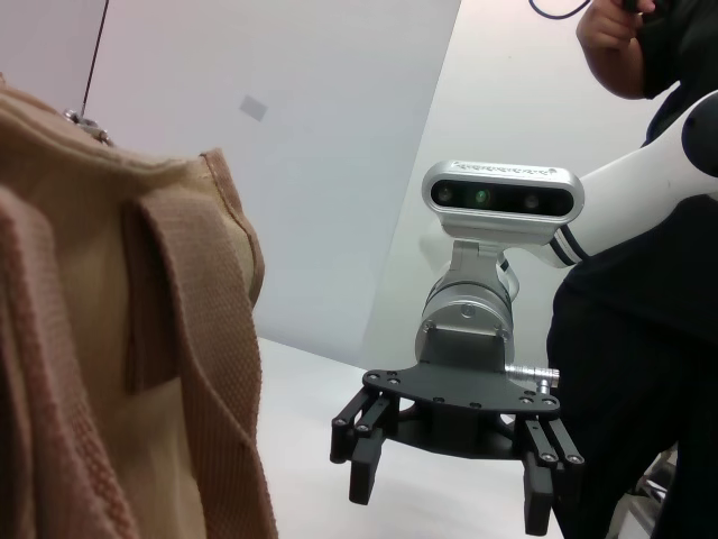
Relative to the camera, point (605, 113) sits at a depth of 5 ft.
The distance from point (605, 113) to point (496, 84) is 1 ft.
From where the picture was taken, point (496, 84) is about 5 ft away.
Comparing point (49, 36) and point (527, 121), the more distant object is point (527, 121).
